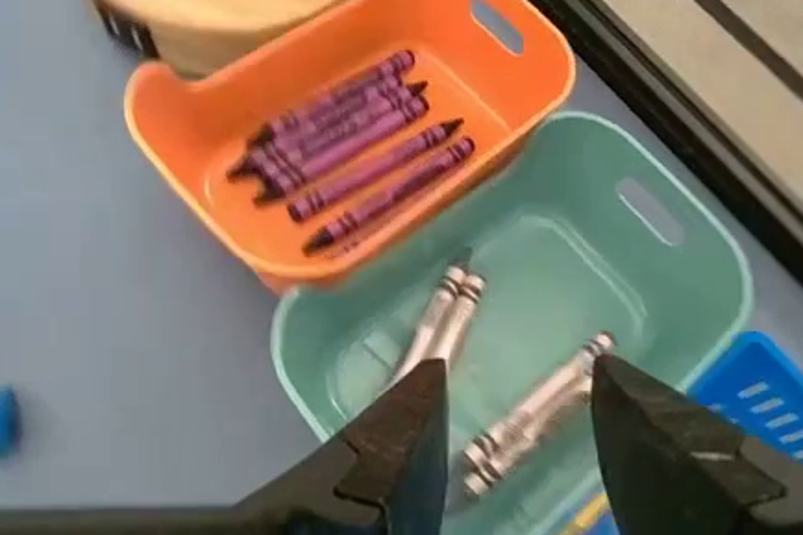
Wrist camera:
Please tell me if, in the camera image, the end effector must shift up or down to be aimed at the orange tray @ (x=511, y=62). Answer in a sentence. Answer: I'd say up.
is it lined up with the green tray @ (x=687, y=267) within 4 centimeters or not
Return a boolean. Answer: False
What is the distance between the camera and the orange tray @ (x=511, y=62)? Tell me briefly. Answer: Close to 26.5 centimeters.
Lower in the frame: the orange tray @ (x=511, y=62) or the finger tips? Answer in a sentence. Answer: In the frame, the finger tips appear lower than the orange tray @ (x=511, y=62).
